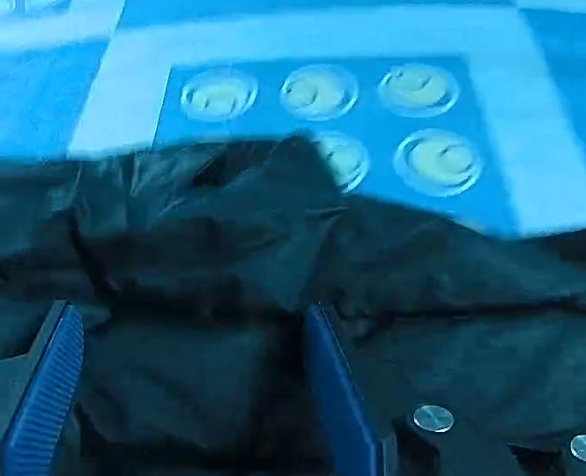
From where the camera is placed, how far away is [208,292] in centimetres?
15.4

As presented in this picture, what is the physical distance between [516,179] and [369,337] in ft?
0.36

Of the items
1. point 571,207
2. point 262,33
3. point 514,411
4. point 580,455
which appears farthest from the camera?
point 262,33

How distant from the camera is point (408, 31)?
28.3 cm

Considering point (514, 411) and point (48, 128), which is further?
point (48, 128)

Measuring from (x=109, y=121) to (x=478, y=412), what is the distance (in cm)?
21.8

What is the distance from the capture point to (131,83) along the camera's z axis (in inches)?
10.87

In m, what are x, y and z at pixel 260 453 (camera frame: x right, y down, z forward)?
(-0.007, 0.056, 0.134)

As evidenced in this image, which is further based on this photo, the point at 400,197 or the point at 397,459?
the point at 400,197

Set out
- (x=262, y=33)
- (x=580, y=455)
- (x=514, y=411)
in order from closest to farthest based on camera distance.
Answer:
(x=580, y=455) → (x=514, y=411) → (x=262, y=33)

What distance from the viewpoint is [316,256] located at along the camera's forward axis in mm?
161

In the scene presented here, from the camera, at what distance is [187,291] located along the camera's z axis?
155 millimetres

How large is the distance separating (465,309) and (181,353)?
3.35 inches

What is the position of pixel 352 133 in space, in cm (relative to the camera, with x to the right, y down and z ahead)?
(2.8, -4.7, 24.2)

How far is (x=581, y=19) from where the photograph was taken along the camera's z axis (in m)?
0.28

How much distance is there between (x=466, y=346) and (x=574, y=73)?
183 mm

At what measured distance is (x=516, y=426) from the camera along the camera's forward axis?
13.9 cm

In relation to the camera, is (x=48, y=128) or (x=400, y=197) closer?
(x=400, y=197)

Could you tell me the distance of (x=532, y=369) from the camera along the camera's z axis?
0.484 ft

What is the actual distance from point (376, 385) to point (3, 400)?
6.2 cm

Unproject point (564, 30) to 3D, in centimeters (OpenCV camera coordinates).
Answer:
(16.6, -11.5, 27.5)

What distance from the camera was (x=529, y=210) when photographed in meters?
0.21

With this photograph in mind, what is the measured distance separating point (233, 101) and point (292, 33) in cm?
6.3
